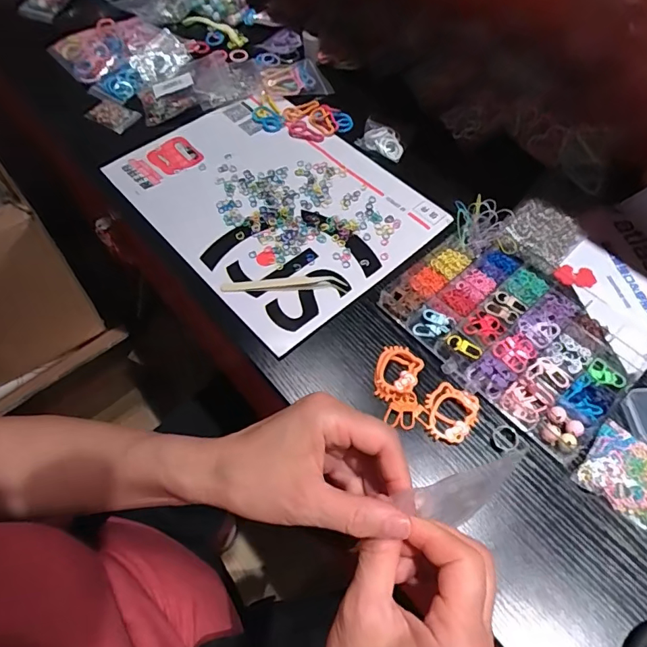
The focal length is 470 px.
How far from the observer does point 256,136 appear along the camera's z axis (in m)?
0.585

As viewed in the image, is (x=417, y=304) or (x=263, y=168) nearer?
(x=417, y=304)

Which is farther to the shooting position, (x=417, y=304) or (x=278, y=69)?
(x=278, y=69)

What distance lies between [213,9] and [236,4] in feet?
0.116

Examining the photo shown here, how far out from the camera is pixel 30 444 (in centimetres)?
34.5

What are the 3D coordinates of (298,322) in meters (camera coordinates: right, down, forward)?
(-0.023, -0.001, 0.439)

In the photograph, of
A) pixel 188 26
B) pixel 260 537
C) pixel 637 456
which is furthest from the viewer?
pixel 260 537

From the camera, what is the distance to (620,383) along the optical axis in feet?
1.329

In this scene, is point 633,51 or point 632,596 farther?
point 633,51

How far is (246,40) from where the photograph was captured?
0.690 m

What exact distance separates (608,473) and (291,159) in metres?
0.442

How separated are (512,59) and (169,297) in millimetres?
546

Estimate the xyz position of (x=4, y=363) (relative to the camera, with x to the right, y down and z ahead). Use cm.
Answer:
(-64.3, 8.0, 95.5)

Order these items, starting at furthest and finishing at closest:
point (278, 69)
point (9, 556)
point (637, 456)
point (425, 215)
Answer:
point (278, 69)
point (425, 215)
point (637, 456)
point (9, 556)

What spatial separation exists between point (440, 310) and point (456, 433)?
0.117 m

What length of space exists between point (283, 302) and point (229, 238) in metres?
0.100

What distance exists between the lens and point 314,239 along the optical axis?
0.494 m

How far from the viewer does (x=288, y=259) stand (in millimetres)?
486

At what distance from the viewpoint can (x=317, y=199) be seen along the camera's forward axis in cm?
52.6

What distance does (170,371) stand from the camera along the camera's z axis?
0.963 metres

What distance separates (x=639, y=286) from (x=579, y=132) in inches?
7.10

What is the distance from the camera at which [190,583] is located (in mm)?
453

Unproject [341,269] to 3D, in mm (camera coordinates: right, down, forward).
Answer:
(18, -55, 476)
